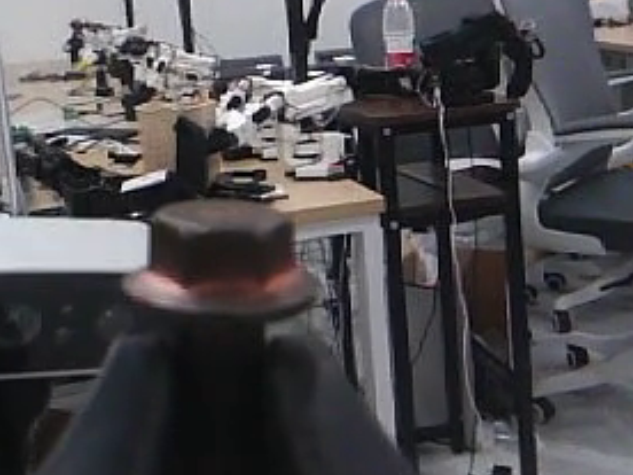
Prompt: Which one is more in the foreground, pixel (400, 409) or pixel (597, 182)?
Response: Pixel (400, 409)

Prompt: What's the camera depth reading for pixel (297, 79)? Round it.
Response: 215 centimeters

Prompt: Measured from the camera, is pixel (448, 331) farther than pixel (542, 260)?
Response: No

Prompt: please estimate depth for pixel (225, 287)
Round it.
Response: 11 centimeters

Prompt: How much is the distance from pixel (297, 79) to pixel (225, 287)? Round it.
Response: 205 centimeters

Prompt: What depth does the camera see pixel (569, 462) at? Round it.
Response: 257 centimeters

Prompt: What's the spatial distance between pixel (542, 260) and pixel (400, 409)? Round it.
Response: 132 centimeters

